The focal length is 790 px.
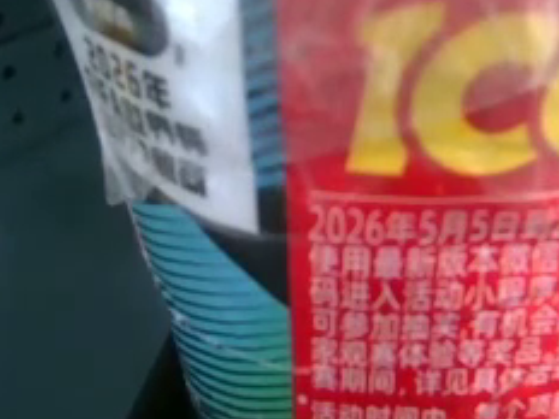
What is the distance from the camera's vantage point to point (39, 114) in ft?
1.209

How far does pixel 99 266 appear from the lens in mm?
328

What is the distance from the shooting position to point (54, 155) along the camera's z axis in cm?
37.3

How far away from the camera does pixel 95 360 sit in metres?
0.295

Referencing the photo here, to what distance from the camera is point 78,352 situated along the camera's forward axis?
297 mm

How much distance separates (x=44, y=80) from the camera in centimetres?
36.1

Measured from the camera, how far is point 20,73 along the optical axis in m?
0.350

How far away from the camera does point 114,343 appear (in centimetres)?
30.1

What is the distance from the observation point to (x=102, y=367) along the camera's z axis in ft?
0.963
